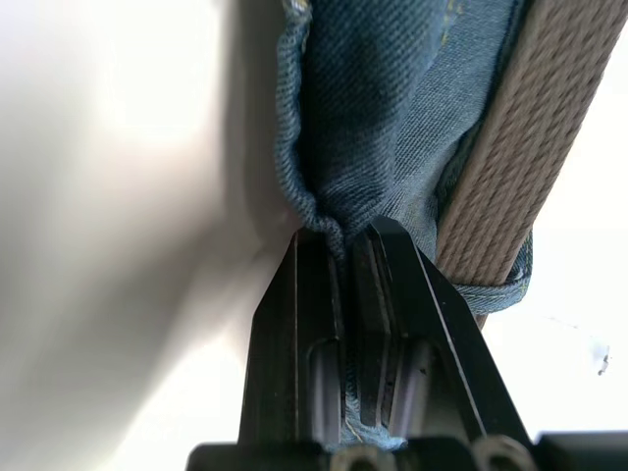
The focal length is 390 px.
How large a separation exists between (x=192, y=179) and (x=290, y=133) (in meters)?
0.023

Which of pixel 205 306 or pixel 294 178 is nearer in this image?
pixel 294 178

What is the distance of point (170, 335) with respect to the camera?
0.088 meters

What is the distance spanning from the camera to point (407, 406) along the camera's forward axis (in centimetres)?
6.6

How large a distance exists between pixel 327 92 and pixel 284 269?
31 mm

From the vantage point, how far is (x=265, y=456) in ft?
0.175

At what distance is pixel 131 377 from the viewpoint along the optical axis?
0.283 feet

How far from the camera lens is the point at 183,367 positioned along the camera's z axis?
95 mm

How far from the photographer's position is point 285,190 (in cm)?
7.0

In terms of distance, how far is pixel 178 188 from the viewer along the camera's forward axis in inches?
2.90

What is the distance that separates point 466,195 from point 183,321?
87 millimetres

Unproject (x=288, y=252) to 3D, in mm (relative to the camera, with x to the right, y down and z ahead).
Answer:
(-4, 4, 70)

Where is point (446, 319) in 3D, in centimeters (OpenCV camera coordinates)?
(2.2, 1.5, 6.1)

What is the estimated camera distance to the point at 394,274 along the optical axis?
0.215ft

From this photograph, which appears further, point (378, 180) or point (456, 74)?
point (456, 74)

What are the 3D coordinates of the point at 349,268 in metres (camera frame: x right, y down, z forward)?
(0.007, 0.007, 0.069)

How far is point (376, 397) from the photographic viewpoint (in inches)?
2.68

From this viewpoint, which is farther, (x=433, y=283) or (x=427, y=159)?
(x=427, y=159)

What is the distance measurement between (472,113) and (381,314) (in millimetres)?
67

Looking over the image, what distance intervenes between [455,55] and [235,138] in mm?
54

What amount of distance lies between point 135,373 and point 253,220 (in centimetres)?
4.5
